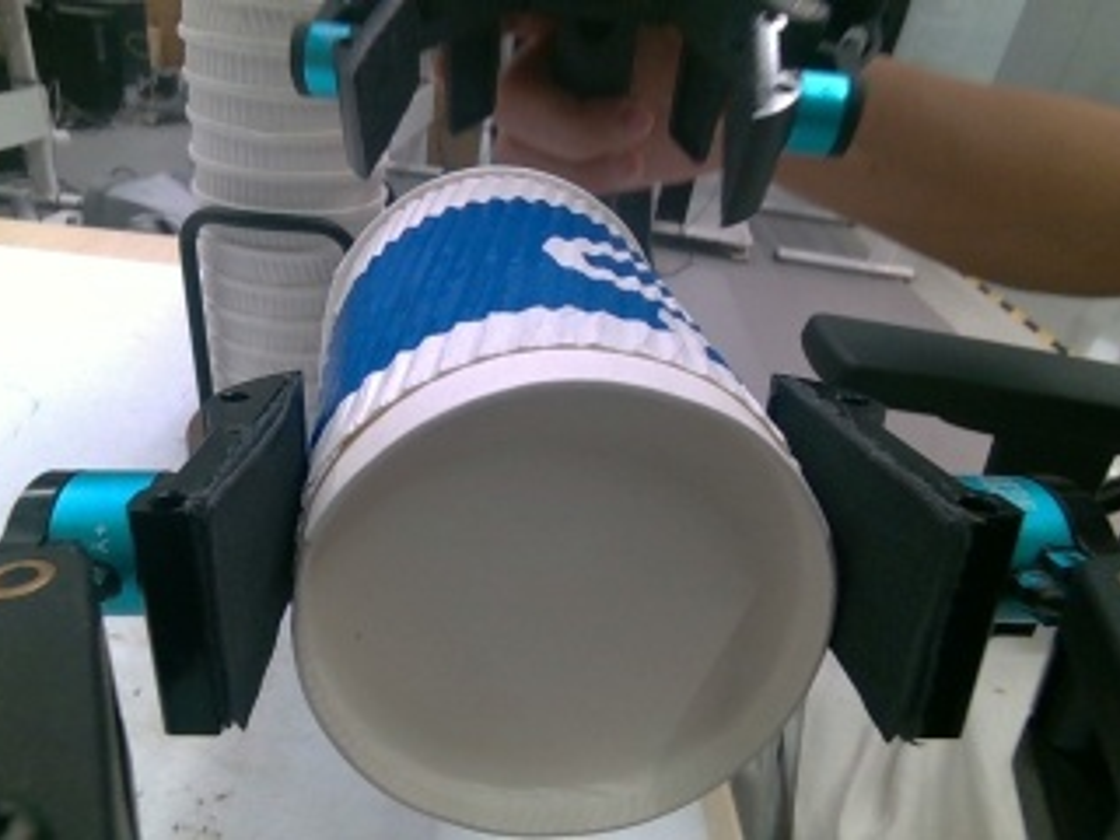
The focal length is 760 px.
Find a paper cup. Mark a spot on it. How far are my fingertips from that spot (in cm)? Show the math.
Where the fingertips would meet: at (530, 468), depth ≈ 11.4 cm
Paper cup: at (565, 586), depth ≈ 7.4 cm
Ahead = object depth - fingertip depth = 7.4 - 11.4 = -4.0 cm
Right of the fingertips ≈ 0.0 cm
Down from the fingertips ≈ 0.9 cm
Distance = √(ahead² + right² + down²) = √((-4.0)² + 0.0² + 0.9²) = 4.1 cm
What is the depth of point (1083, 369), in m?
0.427
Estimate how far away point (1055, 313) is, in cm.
249.1
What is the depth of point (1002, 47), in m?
5.252
